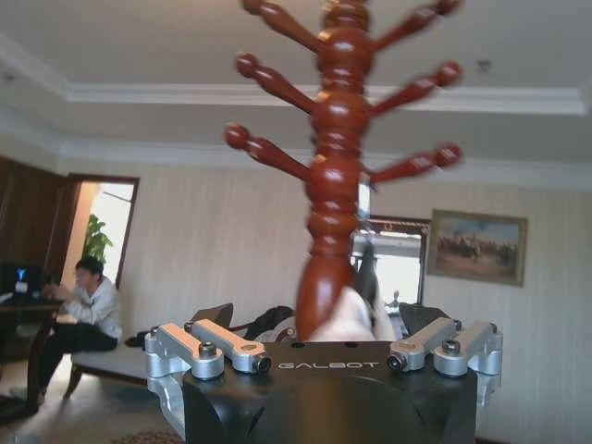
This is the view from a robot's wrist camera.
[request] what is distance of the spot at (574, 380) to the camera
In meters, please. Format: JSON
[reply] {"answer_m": 2.985}
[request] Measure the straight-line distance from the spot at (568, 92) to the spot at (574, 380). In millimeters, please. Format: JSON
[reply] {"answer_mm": 2299}
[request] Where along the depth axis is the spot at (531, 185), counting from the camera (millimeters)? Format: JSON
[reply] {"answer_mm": 3298}
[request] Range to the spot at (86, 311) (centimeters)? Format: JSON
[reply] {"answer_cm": 290.3}
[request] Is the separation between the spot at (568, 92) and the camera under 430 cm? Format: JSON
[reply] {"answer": true}
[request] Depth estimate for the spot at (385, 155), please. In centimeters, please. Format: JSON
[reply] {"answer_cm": 355.2}
